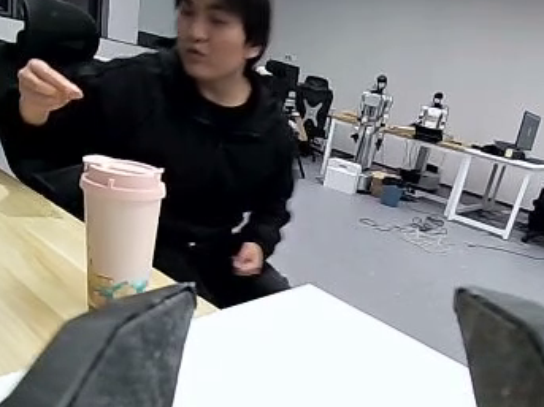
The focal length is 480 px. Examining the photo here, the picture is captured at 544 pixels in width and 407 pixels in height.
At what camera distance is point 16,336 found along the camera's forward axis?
449mm

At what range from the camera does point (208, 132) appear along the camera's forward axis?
92.9 cm

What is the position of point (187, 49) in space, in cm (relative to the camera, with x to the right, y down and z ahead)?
(-14.6, -26.8, 89.6)

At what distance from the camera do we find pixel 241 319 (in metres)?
0.547

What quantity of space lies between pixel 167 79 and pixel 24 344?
604 mm

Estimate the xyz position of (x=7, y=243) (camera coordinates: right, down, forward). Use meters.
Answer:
(-0.323, 0.051, 0.618)

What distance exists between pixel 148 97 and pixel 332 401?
67.5cm

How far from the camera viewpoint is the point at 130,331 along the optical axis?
0.234ft

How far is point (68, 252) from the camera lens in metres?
0.628

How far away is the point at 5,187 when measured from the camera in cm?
79.4

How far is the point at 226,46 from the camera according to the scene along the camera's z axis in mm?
882

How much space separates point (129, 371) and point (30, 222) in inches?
27.29

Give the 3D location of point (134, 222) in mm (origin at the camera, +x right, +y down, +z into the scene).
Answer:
(-125, 19, 448)

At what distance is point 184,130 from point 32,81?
0.807 ft

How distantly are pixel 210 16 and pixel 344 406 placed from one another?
0.690 meters

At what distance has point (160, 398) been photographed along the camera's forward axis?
0.267ft

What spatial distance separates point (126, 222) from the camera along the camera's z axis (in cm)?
44.6
